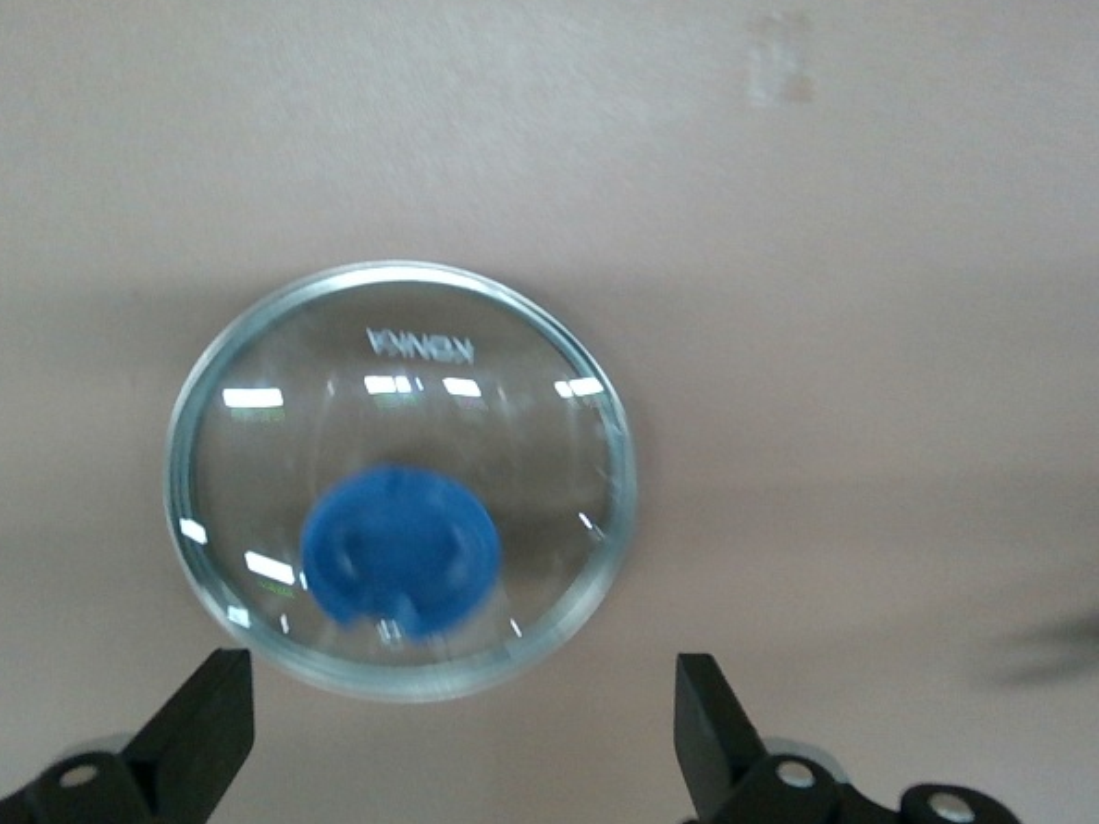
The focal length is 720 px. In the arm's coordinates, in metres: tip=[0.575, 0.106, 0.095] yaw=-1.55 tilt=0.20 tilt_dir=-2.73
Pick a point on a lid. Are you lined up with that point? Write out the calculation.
Lid: at (402, 480)
Spot straight below the gripper: (463, 545)
Gap right in the picture ≈ -0.018 m
Gap up in the picture ≈ 0.022 m
Picture right, in the arm's axes = (cos(yaw), sin(yaw)) = (cos(-1.55), sin(-1.55)) = (0.021, -1.000)
Picture up, in the arm's axes = (-sin(yaw), cos(yaw)) = (1.000, 0.021)
Move = gap right × picture right + gap up × picture up = -0.018 × (0.021, -1.000) + 0.022 × (1.000, 0.021) = (0.022, 0.018) m
Target = tip + move = (0.575, 0.106) + (0.022, 0.018) = (0.597, 0.124) m
Length of the move = √(0.022² + 0.018²) = 0.028 m
Lined up (within 0.02 m)? 0.028 ≥ 0.02, so no
